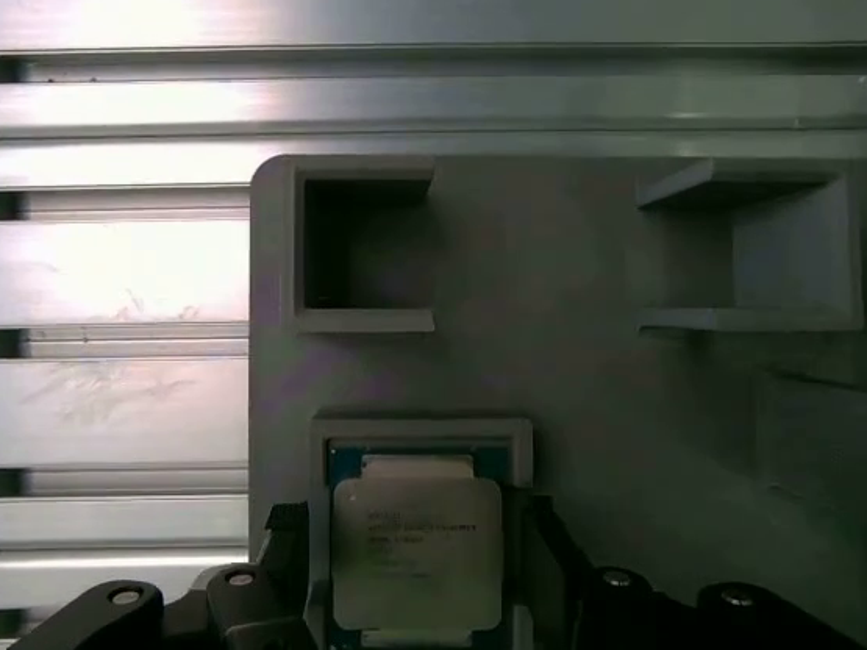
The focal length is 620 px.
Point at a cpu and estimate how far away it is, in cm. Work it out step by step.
Position in the image: (416, 547)
Edges: (330, 550), (503, 550)
Apparent span = 503 - 330 = 173 px
Real span ~ 4.3 cm
Distance from the camera = focal length * real span / apparent span = 620 * 4.3 / 173 = 15.4 cm
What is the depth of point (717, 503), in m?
0.17
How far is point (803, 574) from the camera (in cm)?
17.1
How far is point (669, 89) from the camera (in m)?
0.18
